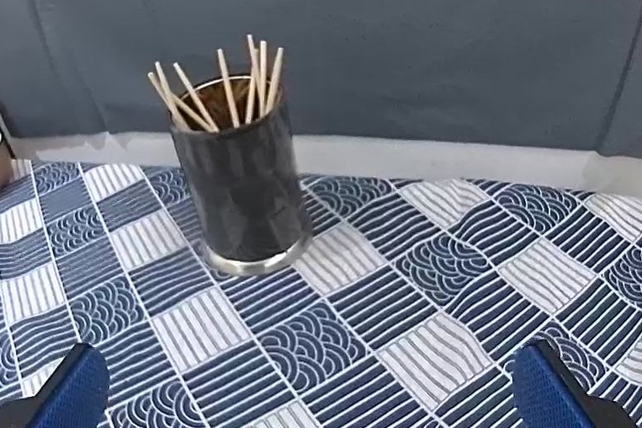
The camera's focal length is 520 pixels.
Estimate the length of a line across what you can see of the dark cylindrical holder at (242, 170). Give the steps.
True size ≈ 9.7 cm
Edges: (195, 205), (298, 178)
Size in pixels = √((298 - 195)² + (205 - 178)²) = 106 px
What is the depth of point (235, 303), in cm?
47.7
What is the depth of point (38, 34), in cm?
64.9
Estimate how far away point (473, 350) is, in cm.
40.0
